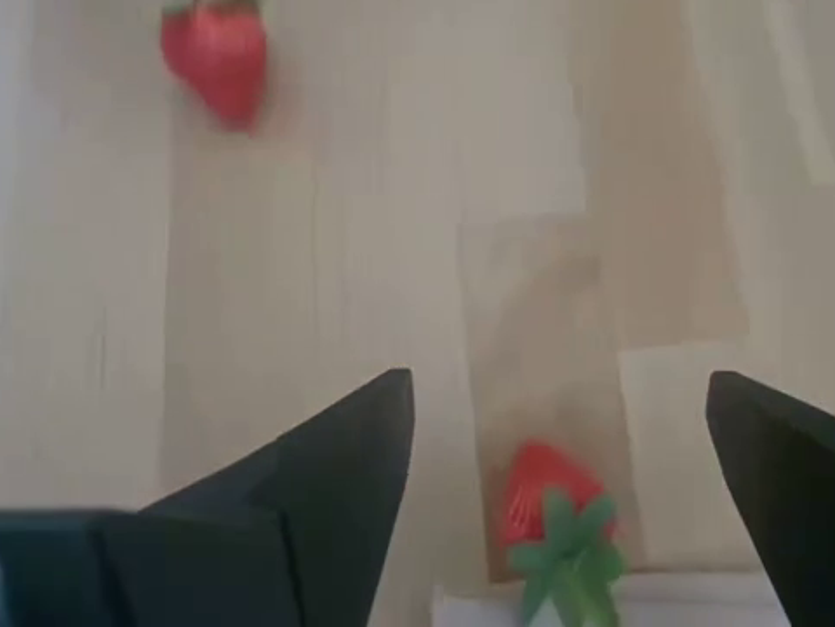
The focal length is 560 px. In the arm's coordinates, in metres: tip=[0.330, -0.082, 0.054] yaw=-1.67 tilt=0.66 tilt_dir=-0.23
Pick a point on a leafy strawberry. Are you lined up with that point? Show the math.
Leafy strawberry: pixel (543, 507)
Where the gripper would land if lowered straight down: (512, 431)
Error right in the image ≈ 0.008 m
Error up in the image ≈ -0.021 m
Image right, in the arm's axes = (cos(yaw), sin(yaw)) = (cos(-1.67), sin(-1.67)) = (-0.099, -0.995)
Image up, in the arm's axes = (-sin(yaw), cos(yaw)) = (0.995, -0.099)
Move = error right × image right + error up × image up = 0.008 × (-0.099, -0.995) + (-0.021) × (0.995, -0.099) = (-0.022, -0.006) m
Target = tip + move = (0.330, -0.082) + (-0.022, -0.006) = (0.308, -0.088) m
Length of the move = √((-0.022)² + (-0.006)²) = 0.023 m
Lined up (within 0.02 m)? 0.023 ≥ 0.02, so no
